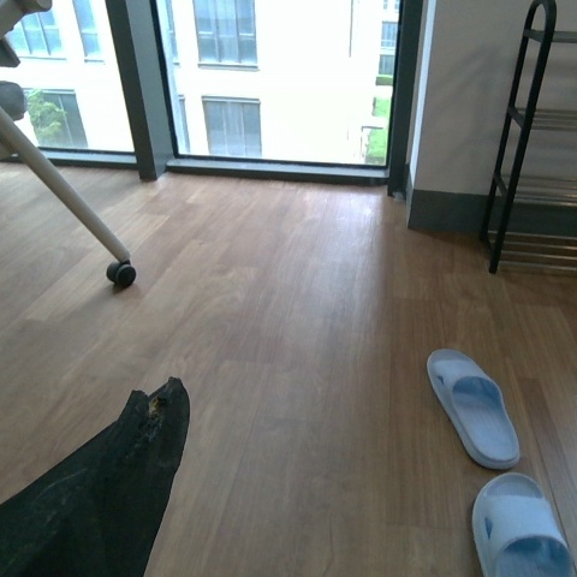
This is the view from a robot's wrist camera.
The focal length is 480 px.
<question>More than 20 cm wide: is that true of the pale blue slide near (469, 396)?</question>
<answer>no</answer>
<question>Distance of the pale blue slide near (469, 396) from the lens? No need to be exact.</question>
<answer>Close to 76 cm.</answer>
